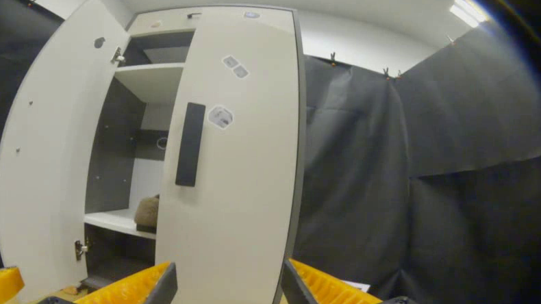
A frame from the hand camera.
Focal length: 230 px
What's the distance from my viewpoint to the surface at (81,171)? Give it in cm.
Roughly 36.4 centimeters from the viewpoint.
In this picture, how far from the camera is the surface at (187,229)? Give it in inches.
It's 14.5 inches away.
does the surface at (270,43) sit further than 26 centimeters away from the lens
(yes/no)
Yes
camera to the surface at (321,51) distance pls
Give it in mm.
About 1207 millimeters.
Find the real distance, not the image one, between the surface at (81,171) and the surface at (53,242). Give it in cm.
About 20.5 centimeters apart.
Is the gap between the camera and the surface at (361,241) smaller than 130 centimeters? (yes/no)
Yes
